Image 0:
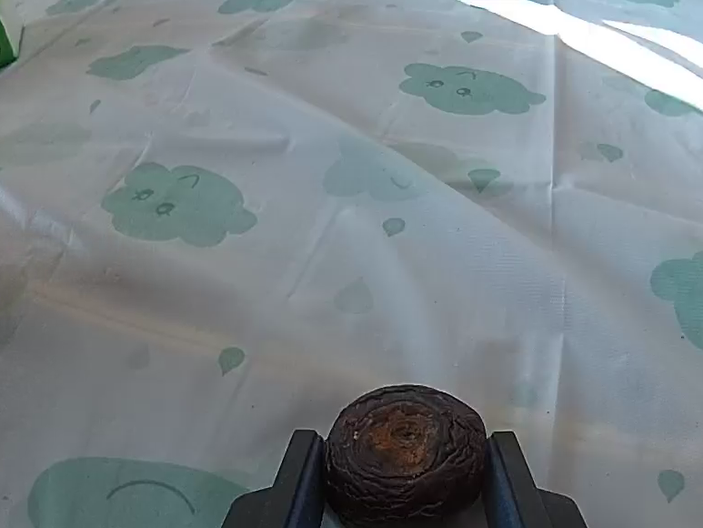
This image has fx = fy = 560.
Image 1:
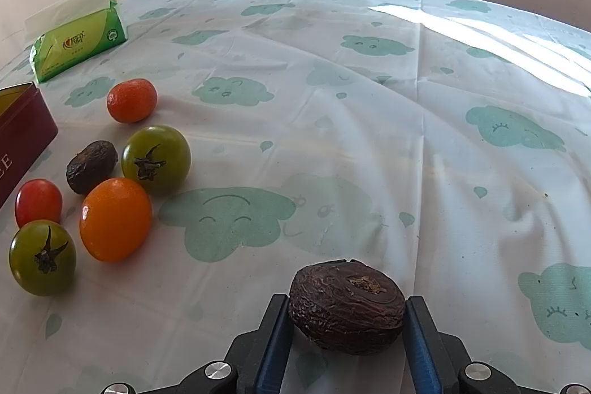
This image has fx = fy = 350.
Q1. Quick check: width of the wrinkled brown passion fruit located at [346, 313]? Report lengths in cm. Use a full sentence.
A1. The physical width of the wrinkled brown passion fruit located at [346, 313] comes out to 3.9 cm.

